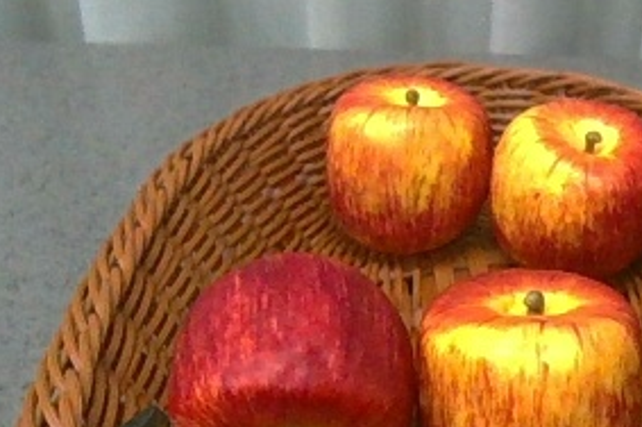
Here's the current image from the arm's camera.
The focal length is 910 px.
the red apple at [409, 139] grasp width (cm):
6.5
